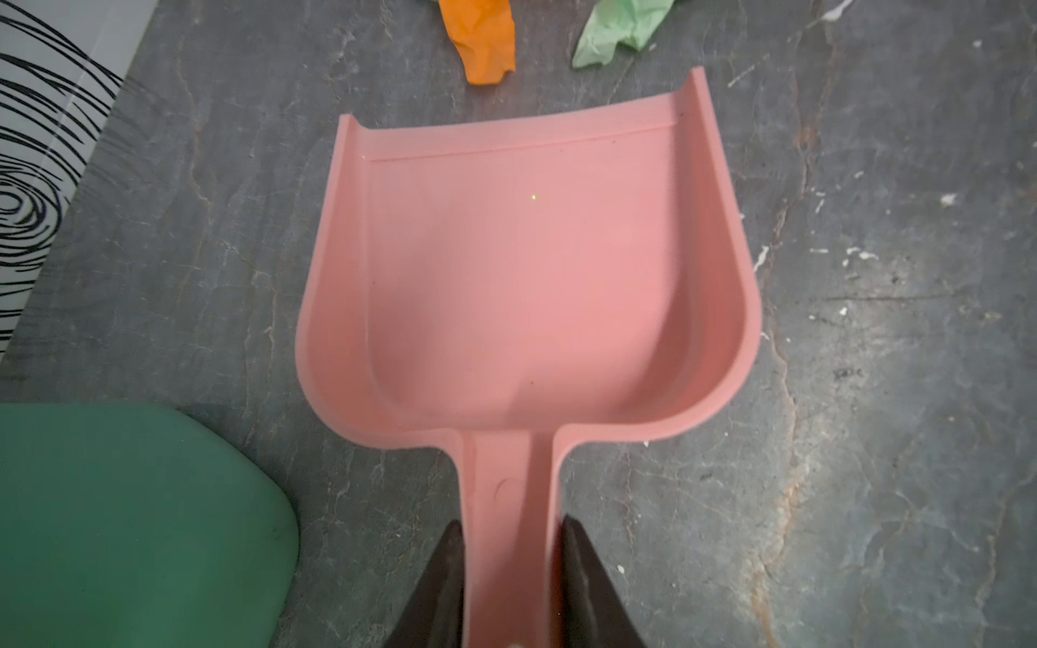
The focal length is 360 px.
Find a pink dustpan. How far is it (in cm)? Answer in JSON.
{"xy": [527, 269], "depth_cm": 13.9}
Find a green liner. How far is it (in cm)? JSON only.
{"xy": [112, 521], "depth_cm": 15.5}
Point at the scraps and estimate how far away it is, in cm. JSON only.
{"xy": [482, 39], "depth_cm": 22.7}
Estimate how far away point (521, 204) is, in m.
0.14
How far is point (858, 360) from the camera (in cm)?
16.6
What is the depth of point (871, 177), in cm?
17.2
